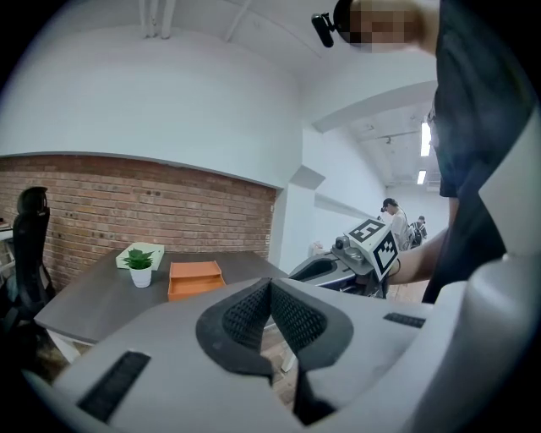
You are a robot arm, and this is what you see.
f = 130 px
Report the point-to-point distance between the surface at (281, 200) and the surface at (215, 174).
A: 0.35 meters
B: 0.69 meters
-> B: 0.69 meters
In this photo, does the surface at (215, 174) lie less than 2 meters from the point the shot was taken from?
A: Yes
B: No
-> A: Yes
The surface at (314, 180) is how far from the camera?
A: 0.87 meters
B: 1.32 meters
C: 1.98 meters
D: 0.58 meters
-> B: 1.32 meters
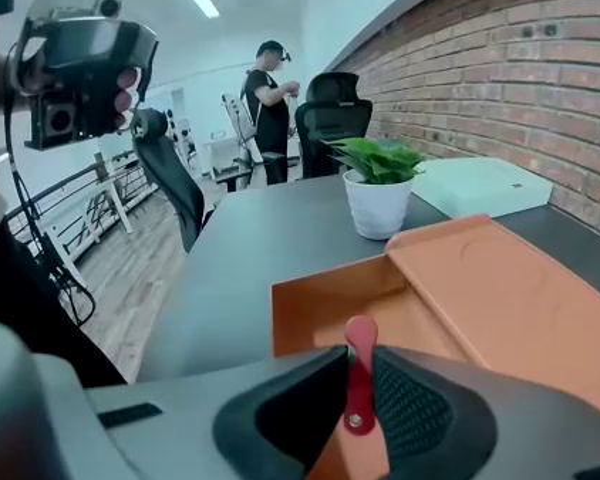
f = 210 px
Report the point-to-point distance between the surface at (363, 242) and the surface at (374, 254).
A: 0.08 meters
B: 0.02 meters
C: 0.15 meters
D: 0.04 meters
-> D: 0.04 meters
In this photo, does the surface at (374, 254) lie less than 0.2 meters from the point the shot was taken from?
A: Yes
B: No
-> B: No
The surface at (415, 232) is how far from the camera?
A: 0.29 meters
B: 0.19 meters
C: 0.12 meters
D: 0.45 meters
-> B: 0.19 meters
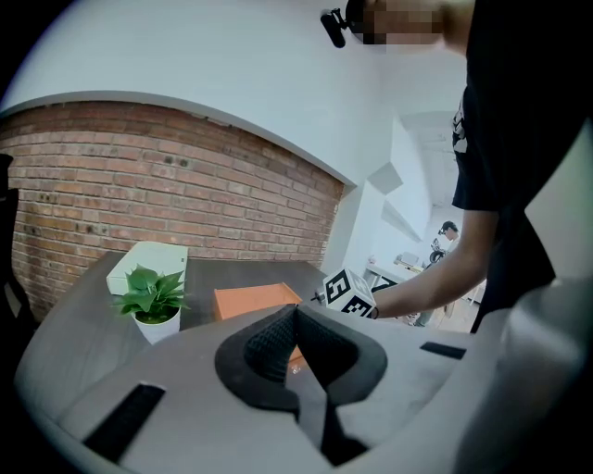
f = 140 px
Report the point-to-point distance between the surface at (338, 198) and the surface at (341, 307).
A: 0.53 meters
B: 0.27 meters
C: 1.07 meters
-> C: 1.07 meters
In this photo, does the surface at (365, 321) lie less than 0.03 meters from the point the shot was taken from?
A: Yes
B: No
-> B: No
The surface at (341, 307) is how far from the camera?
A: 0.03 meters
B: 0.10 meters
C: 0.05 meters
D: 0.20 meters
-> D: 0.20 meters
